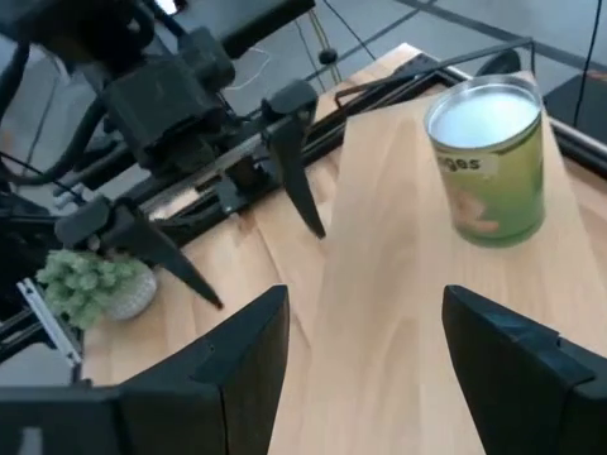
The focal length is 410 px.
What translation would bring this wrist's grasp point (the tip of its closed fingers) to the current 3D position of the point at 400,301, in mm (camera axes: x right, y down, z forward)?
(53, 35, 190)

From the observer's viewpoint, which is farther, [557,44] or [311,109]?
[557,44]

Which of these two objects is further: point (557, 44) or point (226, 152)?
point (557, 44)

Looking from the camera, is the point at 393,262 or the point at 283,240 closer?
the point at 393,262

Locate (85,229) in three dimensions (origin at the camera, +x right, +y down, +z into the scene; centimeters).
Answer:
(-12.6, 0.1, 24.7)

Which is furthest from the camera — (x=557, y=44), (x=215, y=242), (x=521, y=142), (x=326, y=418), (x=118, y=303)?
(x=557, y=44)

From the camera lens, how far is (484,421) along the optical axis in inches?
3.21

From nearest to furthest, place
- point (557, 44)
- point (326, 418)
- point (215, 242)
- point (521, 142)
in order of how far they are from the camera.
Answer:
point (521, 142)
point (326, 418)
point (215, 242)
point (557, 44)

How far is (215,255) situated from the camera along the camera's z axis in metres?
0.660

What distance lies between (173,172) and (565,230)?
268 millimetres

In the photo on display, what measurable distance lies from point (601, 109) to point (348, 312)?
174.7cm

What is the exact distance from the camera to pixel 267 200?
69.0 centimetres

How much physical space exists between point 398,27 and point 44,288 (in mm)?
2681

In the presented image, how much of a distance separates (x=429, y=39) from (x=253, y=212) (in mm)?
2233

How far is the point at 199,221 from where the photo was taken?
704 millimetres

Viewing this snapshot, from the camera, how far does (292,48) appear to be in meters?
2.798

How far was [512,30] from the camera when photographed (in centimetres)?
210.2

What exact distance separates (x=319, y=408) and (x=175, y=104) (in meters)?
0.210

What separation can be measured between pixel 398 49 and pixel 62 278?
718mm

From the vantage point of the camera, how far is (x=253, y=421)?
0.074 meters

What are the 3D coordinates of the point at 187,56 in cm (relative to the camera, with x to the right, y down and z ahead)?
(-6.3, -9.4, 23.1)

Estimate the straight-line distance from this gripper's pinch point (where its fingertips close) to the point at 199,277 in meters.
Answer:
0.181

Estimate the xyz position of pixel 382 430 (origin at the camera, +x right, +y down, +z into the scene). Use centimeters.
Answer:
(4.9, 12.5, 24.7)

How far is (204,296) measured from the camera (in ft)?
0.876

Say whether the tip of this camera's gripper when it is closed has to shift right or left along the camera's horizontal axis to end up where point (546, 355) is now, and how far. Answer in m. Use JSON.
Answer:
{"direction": "right", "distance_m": 0.021}

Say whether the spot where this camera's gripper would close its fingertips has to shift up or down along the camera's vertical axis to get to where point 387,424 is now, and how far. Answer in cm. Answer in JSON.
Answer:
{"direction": "down", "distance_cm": 10.2}

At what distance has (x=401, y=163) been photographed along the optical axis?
0.392m
